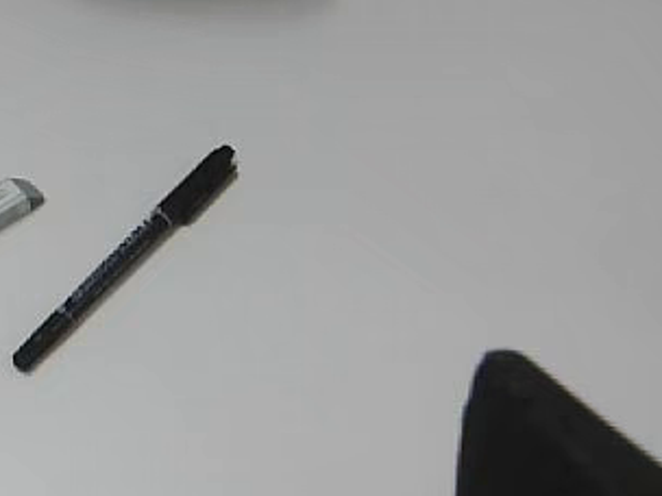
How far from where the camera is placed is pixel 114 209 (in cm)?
45.8

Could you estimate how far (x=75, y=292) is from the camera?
0.422 meters

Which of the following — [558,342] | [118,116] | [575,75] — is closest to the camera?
[558,342]

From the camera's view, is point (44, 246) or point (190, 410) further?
point (44, 246)

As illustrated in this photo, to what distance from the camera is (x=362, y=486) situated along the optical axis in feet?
1.285

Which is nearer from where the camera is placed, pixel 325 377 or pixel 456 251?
pixel 325 377

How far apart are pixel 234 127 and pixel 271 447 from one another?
0.536ft

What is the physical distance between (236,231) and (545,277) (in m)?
0.130

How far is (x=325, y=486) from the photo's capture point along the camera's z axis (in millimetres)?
390

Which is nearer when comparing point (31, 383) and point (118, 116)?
point (31, 383)

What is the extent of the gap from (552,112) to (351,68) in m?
0.096

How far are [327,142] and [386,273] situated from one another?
0.250 ft

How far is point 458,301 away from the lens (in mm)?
445

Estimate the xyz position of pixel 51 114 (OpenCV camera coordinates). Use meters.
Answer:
(-0.131, -0.063, 0.490)

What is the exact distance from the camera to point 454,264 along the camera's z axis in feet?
1.496

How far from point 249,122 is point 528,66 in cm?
14.2

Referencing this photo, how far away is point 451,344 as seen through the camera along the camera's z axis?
1.417 ft

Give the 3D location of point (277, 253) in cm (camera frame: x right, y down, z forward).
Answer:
(-2.3, 0.2, 45.1)

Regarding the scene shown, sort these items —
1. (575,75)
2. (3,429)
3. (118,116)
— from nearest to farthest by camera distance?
(3,429)
(118,116)
(575,75)

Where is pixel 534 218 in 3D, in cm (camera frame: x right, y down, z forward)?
(8.7, -1.3, 47.5)

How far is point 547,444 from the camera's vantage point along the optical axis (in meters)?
0.100

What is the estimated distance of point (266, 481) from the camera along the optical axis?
1.275ft

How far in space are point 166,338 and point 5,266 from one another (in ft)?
0.253
